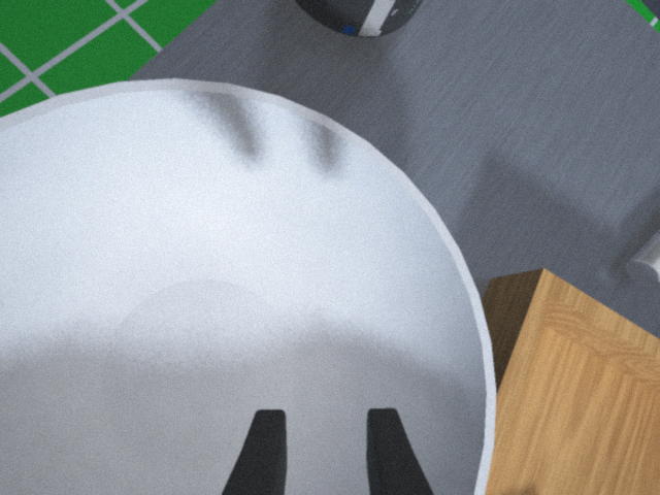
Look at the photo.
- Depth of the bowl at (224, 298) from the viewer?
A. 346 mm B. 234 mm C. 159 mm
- C.
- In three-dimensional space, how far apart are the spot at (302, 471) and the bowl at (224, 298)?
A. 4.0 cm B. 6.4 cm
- B.
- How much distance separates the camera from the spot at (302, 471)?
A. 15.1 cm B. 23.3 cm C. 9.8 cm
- A.
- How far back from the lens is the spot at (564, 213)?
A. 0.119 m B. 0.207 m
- B.
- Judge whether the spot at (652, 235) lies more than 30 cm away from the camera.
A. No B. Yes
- A.
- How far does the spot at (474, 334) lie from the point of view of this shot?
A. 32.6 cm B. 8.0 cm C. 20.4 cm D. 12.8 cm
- D.
